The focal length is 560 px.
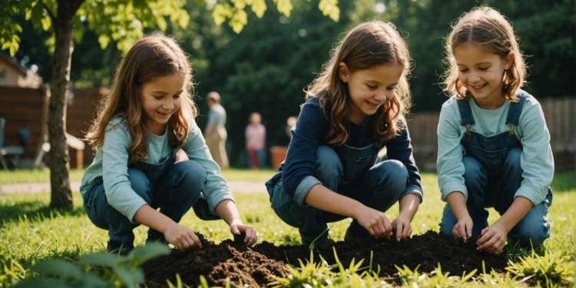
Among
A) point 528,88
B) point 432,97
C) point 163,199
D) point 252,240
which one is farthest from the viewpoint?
point 432,97

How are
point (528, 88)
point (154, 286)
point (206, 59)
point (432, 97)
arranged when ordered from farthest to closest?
point (206, 59) → point (432, 97) → point (528, 88) → point (154, 286)

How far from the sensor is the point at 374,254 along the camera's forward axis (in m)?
2.48

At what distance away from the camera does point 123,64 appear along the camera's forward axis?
2.96 meters

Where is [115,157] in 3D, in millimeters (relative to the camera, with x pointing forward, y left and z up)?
(2725, 834, -63)

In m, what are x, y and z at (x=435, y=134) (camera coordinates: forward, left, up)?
(18.66, -4.87, 0.33)

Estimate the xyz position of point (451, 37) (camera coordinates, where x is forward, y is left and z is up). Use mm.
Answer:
(3088, -899, 585)

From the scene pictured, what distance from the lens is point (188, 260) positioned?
7.21 feet

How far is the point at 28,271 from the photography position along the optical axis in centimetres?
236

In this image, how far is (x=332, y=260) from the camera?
2.58m

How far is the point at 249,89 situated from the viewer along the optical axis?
84.9ft

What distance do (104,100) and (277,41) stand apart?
23.9 metres

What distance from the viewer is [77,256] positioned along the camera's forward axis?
8.77 feet

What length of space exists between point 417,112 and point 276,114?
21.5 feet

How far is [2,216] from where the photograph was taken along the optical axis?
416 cm

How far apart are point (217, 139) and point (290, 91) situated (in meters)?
12.0

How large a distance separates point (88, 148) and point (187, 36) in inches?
535

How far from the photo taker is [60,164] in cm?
473

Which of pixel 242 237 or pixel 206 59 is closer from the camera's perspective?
pixel 242 237

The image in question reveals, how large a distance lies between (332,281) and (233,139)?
83.3 ft

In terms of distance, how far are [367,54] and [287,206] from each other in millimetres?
943

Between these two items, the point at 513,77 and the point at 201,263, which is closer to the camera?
the point at 201,263

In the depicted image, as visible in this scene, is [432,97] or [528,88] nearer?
[528,88]
